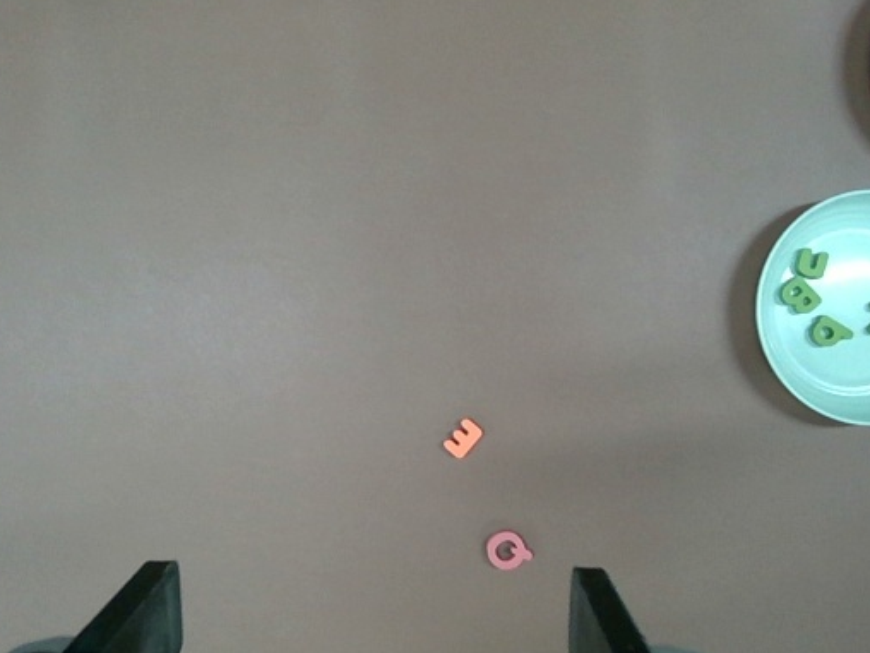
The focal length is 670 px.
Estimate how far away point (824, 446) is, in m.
0.58
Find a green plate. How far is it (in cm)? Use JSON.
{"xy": [867, 362], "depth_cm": 57.6}
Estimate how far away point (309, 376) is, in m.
0.58
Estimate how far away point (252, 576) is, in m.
0.58
